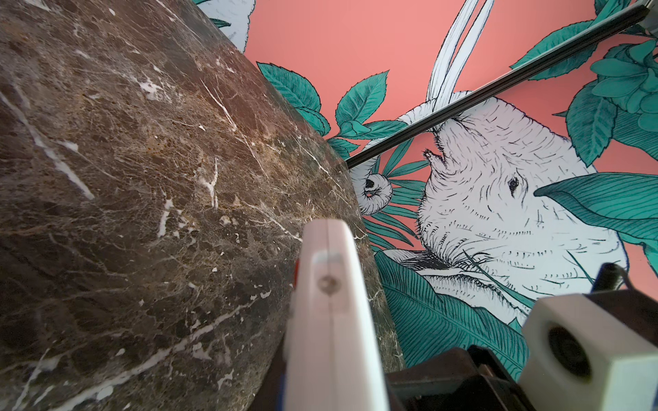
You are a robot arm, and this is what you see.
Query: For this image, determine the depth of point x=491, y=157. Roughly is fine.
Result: Roughly 759 mm.
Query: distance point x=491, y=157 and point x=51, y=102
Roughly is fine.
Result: 965 mm or so.
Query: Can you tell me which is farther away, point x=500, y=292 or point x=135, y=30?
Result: That would be point x=500, y=292.
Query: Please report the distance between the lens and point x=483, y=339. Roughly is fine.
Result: 651 mm.
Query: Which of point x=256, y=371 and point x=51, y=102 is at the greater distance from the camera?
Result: That's point x=256, y=371.
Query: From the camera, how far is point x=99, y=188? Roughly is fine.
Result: Somewhere near 185 mm.
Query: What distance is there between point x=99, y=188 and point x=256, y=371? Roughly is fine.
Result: Estimated: 219 mm.
